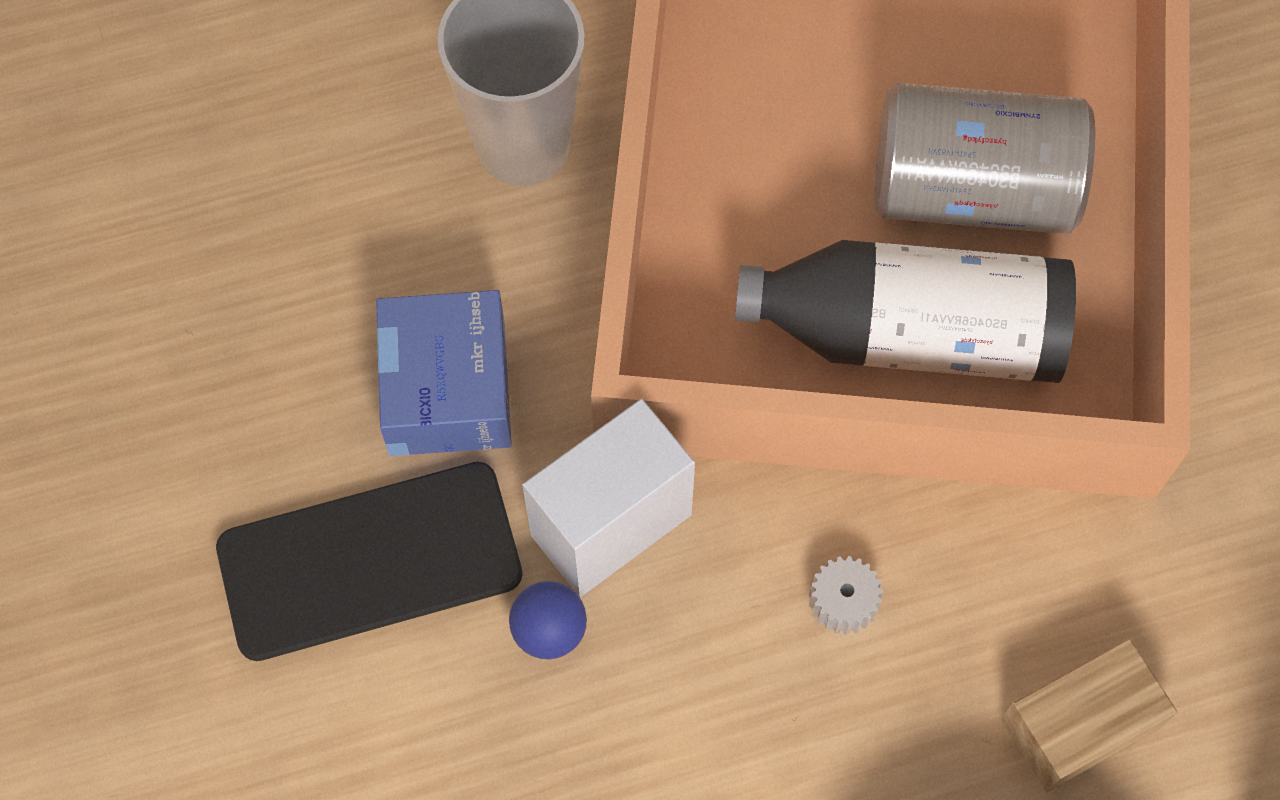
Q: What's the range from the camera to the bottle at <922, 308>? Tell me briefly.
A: About 1050 millimetres from the camera.
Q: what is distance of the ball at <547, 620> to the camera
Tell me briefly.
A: Close to 1017 millimetres.
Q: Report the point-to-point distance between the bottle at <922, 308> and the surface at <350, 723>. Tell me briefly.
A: roughly 363 millimetres
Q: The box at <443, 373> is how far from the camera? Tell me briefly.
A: Approximately 1061 millimetres.
